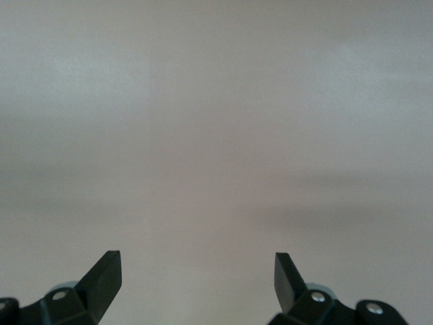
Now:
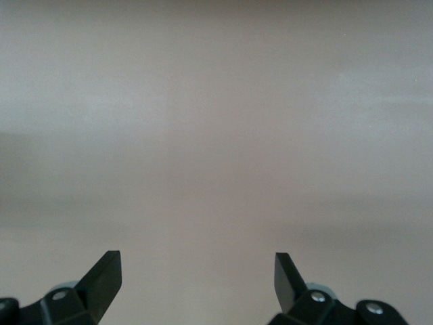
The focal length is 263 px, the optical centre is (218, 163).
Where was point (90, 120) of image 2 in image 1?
[61, 88]
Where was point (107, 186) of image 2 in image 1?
[82, 163]
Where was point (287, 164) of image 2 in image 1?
[281, 144]
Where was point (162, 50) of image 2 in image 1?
[144, 7]
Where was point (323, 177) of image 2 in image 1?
[317, 158]
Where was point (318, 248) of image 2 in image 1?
[307, 231]
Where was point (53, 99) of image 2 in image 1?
[14, 60]
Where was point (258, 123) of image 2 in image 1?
[251, 97]
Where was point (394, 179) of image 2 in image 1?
[389, 162]
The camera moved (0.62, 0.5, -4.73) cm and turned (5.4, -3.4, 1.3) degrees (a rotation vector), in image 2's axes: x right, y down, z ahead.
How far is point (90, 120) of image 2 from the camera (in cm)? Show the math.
Match in image 1: (61, 88)
Lens distortion: small
Without the rotation = (61, 88) rotated by (-5.4, 3.4, -1.3) degrees = (83, 119)
Parallax in x = 83 − 90 = -7 px, too small to triangulate
Estimated depth ≈ 58.0 cm
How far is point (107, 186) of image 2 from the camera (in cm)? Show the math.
Match in image 1: (82, 163)
Lens distortion: small
Without the rotation = (82, 163) rotated by (-5.4, 3.4, -1.3) degrees = (101, 190)
Parallax in x = 101 − 107 = -6 px, too small to triangulate
Estimated depth ≈ 59.0 cm
